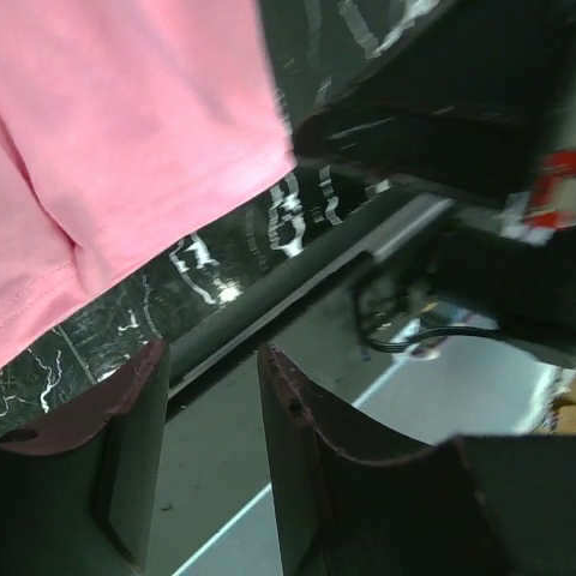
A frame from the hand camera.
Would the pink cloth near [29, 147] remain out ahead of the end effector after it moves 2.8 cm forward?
yes

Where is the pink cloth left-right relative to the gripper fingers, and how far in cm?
left by 6.7 cm

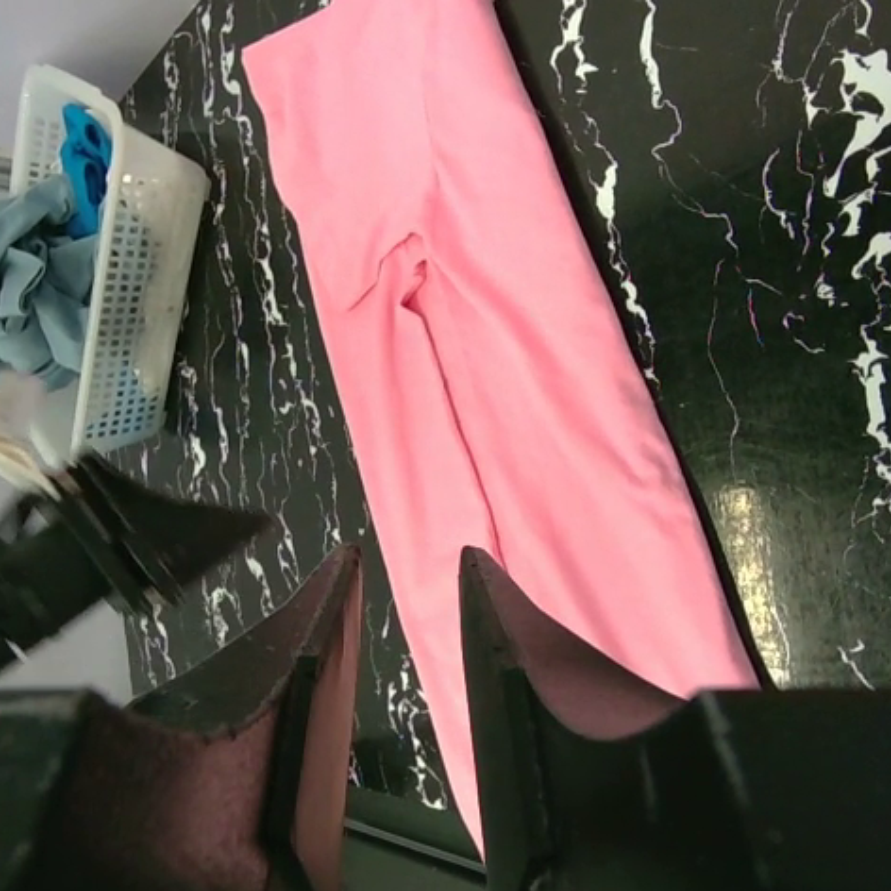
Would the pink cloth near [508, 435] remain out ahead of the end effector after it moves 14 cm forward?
yes

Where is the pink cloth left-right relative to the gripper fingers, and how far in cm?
right by 5.6 cm

